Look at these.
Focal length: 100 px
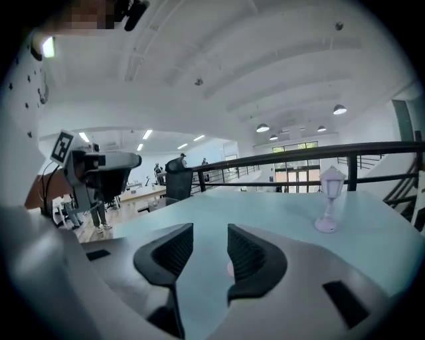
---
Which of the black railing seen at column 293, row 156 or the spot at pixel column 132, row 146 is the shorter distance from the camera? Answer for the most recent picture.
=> The black railing seen at column 293, row 156.
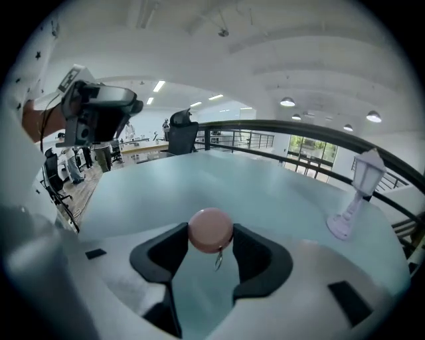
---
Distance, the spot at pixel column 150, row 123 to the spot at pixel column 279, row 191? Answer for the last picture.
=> Approx. 23.4 feet.
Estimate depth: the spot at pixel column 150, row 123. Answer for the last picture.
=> Approx. 17.3 feet.
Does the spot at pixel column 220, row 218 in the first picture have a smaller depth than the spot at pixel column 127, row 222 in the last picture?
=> No.
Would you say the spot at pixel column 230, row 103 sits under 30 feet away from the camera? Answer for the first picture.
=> Yes.
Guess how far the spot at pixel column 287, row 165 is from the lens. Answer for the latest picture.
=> Approx. 21.9 feet.
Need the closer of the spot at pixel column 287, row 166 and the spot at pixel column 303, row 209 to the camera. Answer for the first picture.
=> The spot at pixel column 303, row 209.
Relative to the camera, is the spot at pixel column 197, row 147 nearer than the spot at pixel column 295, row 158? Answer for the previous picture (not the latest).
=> No.
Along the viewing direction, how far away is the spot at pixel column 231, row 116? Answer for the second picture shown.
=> Approx. 16.3 feet.
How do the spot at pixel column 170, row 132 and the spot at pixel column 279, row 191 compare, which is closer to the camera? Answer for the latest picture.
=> The spot at pixel column 279, row 191.
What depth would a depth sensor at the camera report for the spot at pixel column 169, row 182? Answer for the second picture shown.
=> Approx. 1.1 feet.
